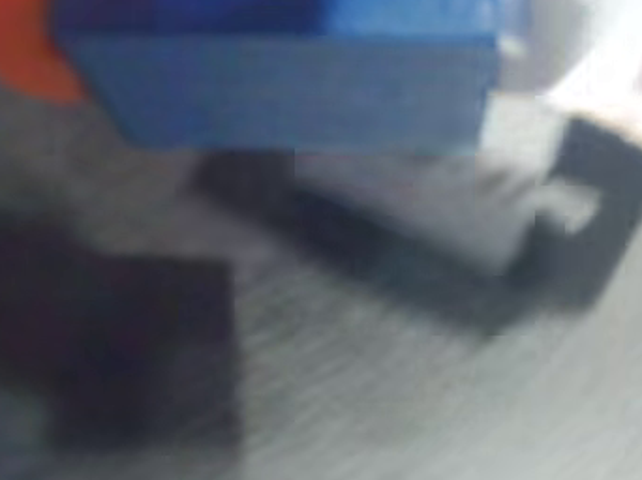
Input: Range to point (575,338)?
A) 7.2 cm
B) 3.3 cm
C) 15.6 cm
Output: C
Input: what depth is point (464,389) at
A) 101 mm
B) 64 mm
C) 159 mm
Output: C
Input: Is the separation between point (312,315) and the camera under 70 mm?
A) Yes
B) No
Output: B
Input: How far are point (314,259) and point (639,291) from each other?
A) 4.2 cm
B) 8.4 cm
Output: A
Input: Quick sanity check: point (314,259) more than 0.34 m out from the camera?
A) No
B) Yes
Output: A
